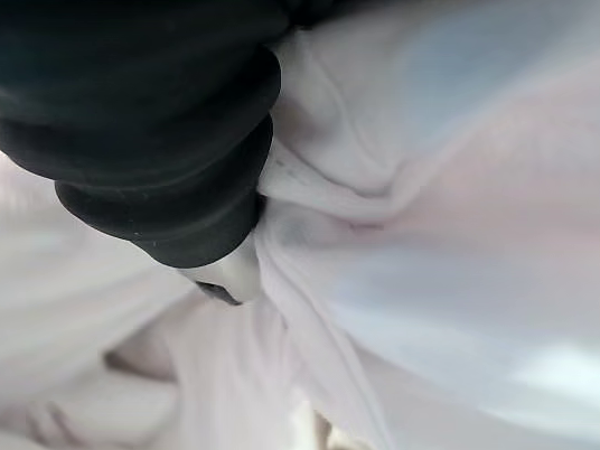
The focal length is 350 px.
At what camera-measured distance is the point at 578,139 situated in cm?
12.3

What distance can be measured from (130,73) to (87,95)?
0.072 ft

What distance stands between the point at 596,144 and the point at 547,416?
0.087 meters

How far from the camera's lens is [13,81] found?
0.100 m

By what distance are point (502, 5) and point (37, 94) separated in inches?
4.72

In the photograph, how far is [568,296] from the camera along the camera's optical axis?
0.294 ft

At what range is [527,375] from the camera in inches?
3.56

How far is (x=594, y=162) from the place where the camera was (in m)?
0.118

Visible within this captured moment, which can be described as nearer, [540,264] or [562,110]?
[540,264]

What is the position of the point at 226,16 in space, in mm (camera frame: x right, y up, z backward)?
(-11, 33, -59)

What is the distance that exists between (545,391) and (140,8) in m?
0.118

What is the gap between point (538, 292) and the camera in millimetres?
93

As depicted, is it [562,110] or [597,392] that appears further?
[562,110]

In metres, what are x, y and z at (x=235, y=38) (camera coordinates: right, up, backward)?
(-0.011, 0.032, -0.064)

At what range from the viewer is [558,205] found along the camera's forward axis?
0.108 meters

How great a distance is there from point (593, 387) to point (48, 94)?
0.525 feet

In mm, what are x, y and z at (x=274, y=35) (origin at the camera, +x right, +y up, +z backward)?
(-5, 38, -75)

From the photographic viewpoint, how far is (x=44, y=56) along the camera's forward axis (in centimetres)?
9.2

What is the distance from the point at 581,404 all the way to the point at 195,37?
11.7 cm

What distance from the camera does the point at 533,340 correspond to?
91 millimetres
